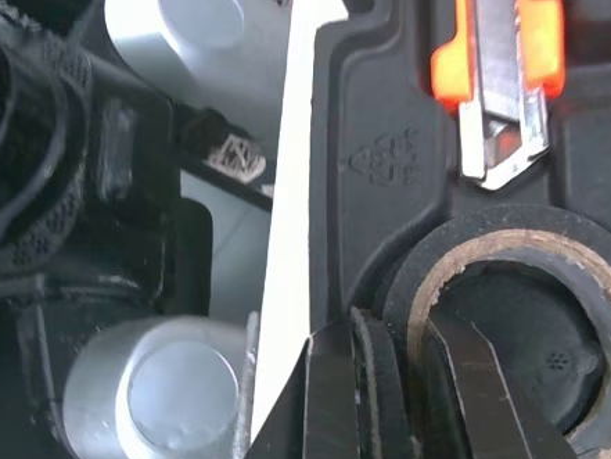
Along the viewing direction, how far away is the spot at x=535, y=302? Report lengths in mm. about 98 millimeters
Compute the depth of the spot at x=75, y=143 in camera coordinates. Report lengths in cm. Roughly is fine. about 25 centimeters
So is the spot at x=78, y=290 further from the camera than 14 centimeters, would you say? yes
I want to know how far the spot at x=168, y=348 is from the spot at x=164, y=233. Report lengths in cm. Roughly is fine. about 7 centimeters
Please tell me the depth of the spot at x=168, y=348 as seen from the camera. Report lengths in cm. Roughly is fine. about 25 centimeters
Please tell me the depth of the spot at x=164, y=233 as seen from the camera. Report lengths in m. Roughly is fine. about 0.30 meters
